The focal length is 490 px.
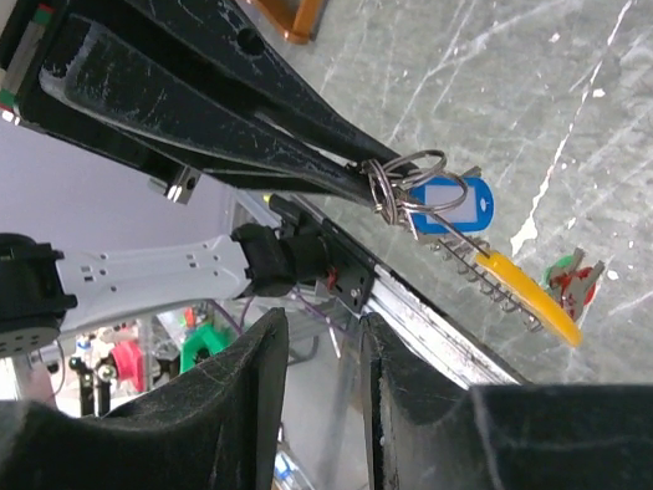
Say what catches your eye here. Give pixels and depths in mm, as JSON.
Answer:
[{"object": "blue key", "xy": [453, 203], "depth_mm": 176}]

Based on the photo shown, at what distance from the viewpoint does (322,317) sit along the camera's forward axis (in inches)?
28.79

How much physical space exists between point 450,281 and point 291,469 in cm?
56.6

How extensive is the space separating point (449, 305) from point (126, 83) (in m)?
0.446

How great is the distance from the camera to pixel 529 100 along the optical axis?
415 mm

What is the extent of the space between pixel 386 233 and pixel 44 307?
1.176 ft

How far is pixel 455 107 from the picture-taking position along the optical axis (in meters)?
0.476

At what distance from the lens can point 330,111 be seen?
0.551 feet

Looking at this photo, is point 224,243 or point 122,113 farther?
point 224,243

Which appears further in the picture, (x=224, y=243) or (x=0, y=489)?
(x=224, y=243)

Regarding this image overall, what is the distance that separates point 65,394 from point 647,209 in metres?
1.580

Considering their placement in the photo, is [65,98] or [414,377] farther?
[65,98]

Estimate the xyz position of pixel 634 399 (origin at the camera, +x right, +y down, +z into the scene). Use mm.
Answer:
(21, 11, 33)

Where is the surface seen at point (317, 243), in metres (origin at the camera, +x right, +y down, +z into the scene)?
(-0.011, -0.002, 0.658)

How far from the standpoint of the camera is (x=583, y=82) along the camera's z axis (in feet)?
1.236

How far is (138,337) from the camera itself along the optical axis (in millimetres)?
1485

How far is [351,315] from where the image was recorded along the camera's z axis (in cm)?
67.2

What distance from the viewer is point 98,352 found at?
149.6 centimetres
